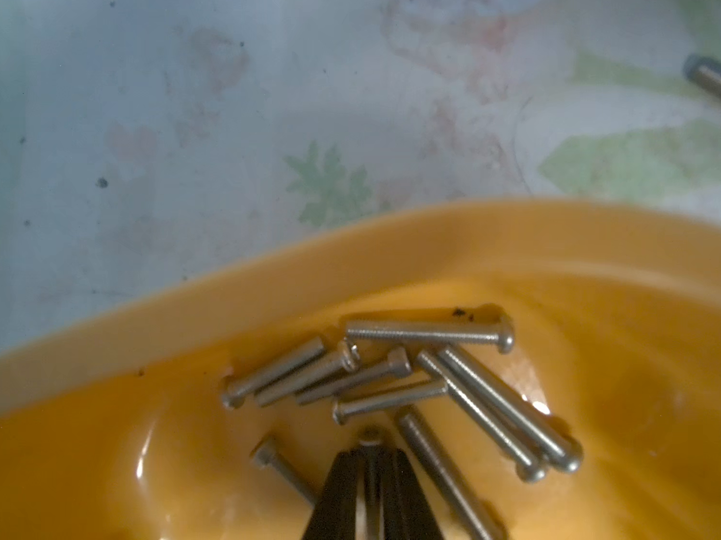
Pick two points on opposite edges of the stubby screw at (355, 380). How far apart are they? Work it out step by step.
Physical span ≈ 3.2 cm
Edge pixels: (298, 403), (408, 359)
Apparent span = √((408 − 298)² + (403 − 359)²) = 118 px
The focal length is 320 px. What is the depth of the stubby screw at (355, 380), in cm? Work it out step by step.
Depth = focal length × physical span / apparent span = 320 × 3.2 / 118 = 8.7 cm
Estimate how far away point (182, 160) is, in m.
0.091
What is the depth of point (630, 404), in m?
0.079
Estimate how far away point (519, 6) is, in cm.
7.7
